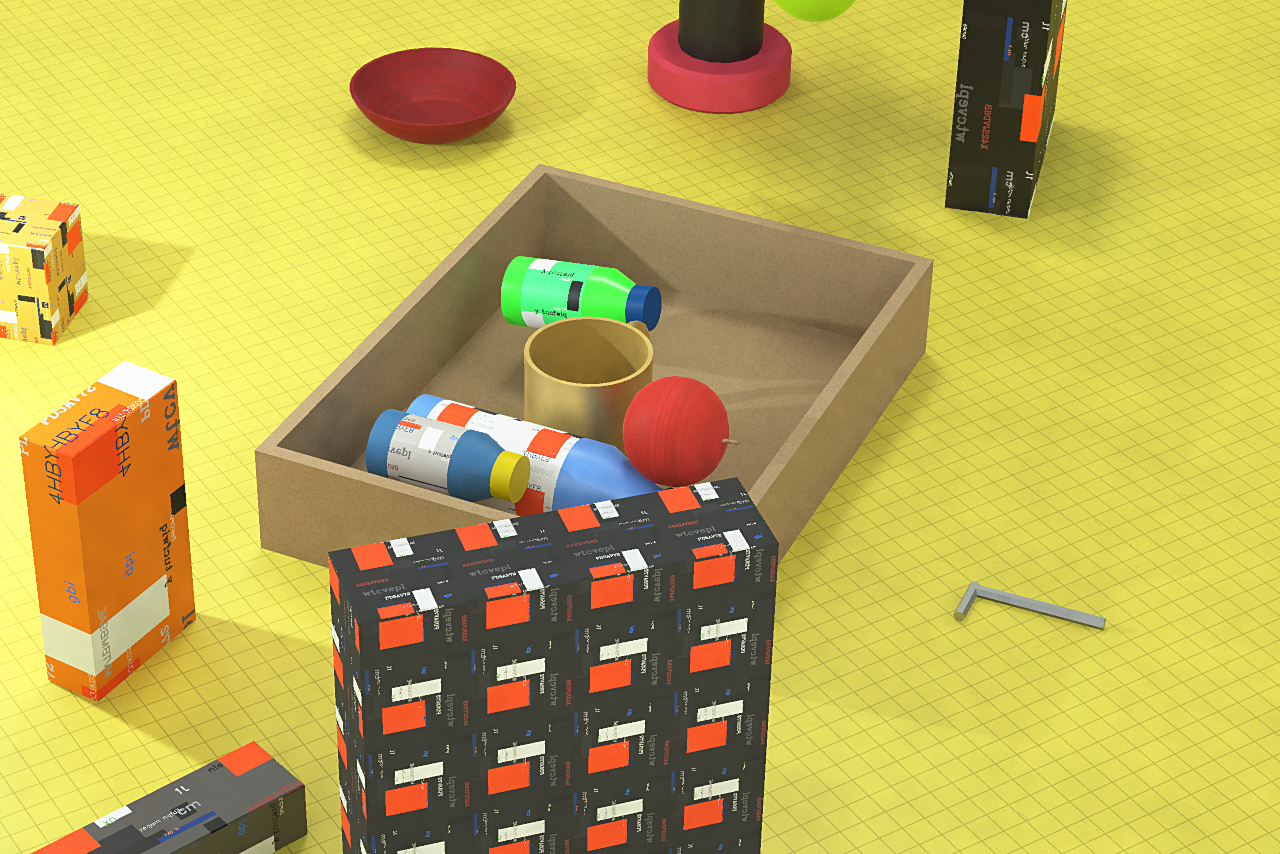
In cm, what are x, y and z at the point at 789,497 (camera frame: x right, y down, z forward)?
(9.3, 4.4, 182.6)

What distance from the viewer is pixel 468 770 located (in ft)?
4.599

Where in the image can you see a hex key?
[1024,605]

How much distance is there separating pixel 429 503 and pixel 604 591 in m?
0.411

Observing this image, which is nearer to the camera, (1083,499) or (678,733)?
(678,733)

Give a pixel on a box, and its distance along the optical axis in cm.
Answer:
(109, 528), 167.0 cm

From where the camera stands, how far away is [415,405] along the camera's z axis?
6.119 ft

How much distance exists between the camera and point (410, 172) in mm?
2241

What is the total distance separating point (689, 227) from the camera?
2.066 metres

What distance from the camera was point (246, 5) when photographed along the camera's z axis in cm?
246.9

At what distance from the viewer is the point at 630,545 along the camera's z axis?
138.2 cm

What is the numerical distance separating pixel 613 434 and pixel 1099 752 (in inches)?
14.99

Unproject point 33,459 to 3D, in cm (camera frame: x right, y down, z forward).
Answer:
(-33.8, 1.8, 163.5)

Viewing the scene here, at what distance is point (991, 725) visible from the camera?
171.6 cm

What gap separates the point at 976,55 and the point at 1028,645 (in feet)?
1.770

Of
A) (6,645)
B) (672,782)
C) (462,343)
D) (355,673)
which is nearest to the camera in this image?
(355,673)

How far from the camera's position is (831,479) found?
190.5 centimetres

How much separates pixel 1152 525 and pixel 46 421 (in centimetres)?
70.7

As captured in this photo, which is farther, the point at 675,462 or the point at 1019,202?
the point at 1019,202
